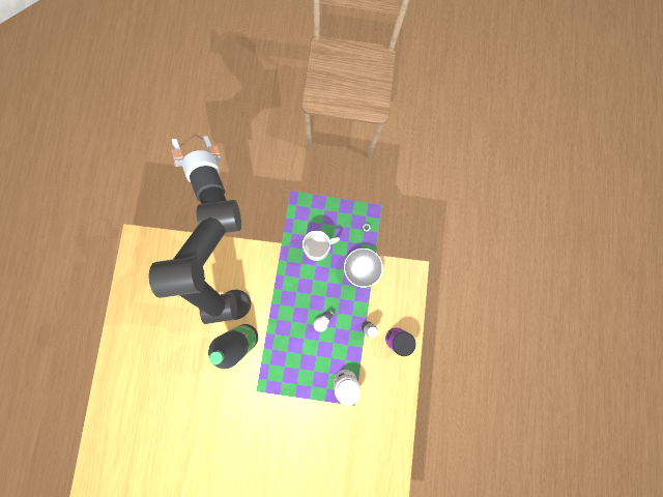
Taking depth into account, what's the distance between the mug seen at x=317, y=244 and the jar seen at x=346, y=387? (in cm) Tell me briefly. Best guess: 46.4 cm.
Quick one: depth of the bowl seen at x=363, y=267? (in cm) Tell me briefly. Depth: 112.0 cm.
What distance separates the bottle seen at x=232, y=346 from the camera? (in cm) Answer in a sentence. The depth is 83.2 cm.
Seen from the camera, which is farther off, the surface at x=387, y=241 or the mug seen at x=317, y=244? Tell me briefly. The surface at x=387, y=241, by depth.
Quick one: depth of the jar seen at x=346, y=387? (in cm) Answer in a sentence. It's roughly 96.3 cm from the lens.
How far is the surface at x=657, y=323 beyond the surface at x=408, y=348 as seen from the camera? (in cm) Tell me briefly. 102.0 cm farther.
